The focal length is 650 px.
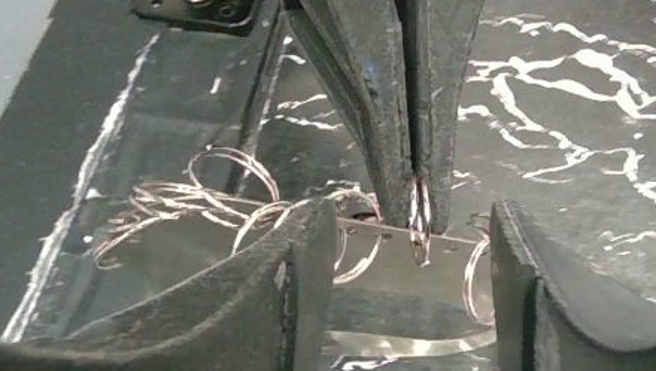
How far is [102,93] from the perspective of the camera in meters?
0.365

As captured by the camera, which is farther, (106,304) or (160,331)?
(106,304)

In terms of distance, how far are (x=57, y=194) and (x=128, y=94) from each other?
64 mm

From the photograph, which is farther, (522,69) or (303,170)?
(522,69)

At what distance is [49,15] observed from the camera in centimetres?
39.2

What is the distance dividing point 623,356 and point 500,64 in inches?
13.24

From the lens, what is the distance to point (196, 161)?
34.6 cm

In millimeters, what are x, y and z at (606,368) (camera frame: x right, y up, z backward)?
(27, -18, -60)

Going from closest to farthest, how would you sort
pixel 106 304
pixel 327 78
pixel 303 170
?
1. pixel 327 78
2. pixel 106 304
3. pixel 303 170

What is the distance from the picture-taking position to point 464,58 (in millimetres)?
150

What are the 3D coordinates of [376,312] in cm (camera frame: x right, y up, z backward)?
(2.3, -5.8, -30.2)

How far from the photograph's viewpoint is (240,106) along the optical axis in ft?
1.187

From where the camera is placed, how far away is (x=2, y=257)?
32.0cm

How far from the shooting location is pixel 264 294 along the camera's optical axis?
0.340ft

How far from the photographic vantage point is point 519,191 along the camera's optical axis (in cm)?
32.8

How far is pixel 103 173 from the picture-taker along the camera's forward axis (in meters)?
0.342

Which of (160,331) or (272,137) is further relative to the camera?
(272,137)

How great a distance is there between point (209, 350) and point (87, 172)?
0.281 metres

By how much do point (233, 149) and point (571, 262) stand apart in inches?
10.50

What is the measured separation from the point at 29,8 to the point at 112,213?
148 millimetres

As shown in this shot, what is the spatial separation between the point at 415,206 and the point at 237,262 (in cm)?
7.2

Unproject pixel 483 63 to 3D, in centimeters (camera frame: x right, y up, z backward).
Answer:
(9.2, 7.2, -37.0)

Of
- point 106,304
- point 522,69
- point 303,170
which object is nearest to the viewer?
point 106,304
